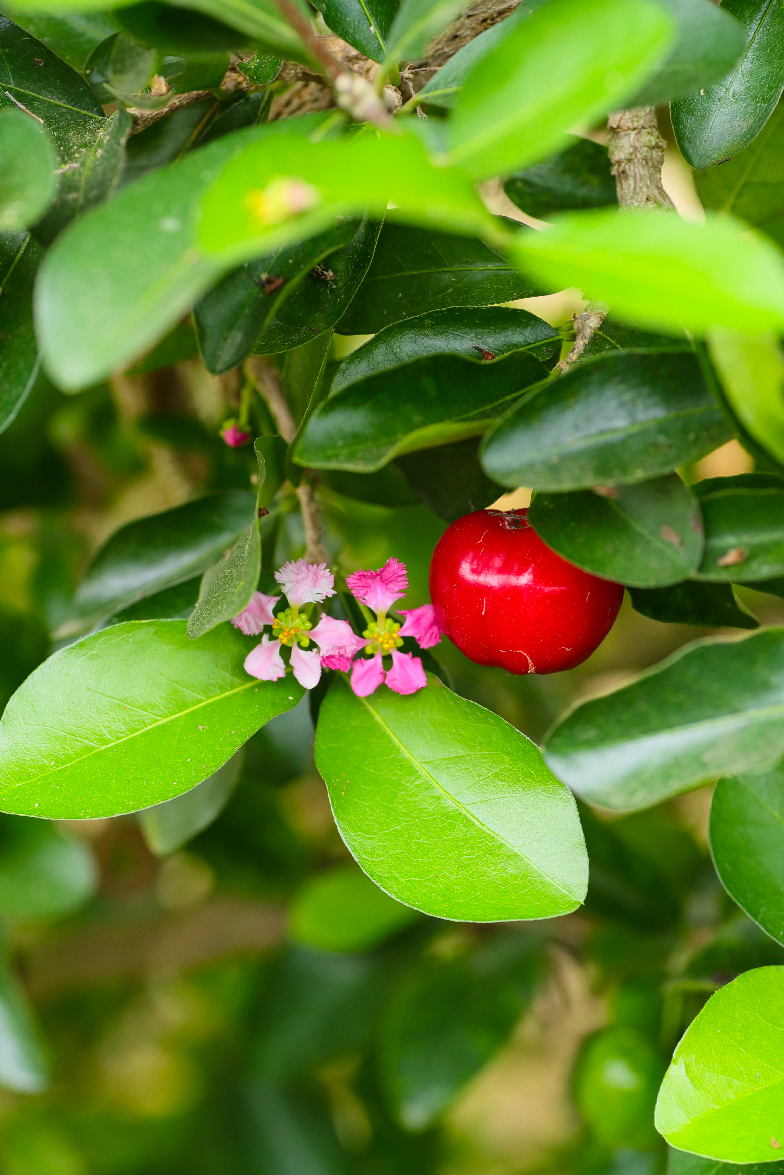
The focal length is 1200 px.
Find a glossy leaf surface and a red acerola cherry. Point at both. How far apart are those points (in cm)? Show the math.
Glossy leaf surface: pixel (448, 806), depth: about 13.9 cm
Red acerola cherry: pixel (517, 597), depth: about 14.2 cm
Offset across the image: about 2.6 cm
Depth offset = 14.2 - 13.9 = 0.3 cm
Distance = sqrt(offset across the image^2 + depth offset^2) = sqrt(2.6^2 + 0.3^2) = 2.6 cm
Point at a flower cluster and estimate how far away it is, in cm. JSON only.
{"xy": [337, 631], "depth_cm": 15.1}
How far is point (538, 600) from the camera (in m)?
0.142
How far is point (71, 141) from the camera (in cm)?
13.7
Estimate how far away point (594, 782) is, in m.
0.117
